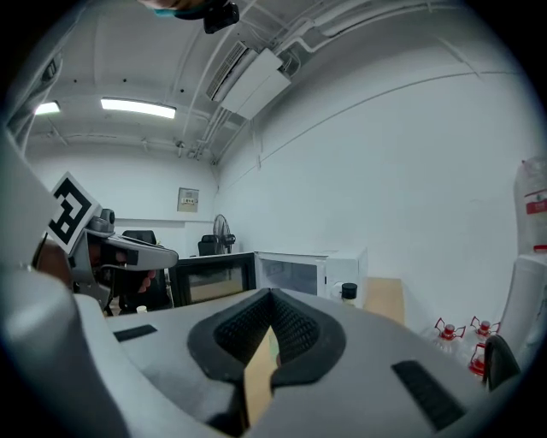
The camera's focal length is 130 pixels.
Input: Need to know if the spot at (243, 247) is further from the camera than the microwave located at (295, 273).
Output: yes
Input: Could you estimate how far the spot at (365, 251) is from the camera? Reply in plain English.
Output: It's roughly 40 centimetres from the lens.
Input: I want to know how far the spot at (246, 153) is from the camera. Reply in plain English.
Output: It's 200 centimetres away.
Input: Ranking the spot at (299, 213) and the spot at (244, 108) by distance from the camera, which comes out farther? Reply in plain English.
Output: Probably the spot at (244, 108).
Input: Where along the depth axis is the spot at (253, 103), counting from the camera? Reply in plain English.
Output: Somewhere near 136 centimetres.
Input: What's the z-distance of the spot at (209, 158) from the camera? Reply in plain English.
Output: Depth: 283 centimetres.
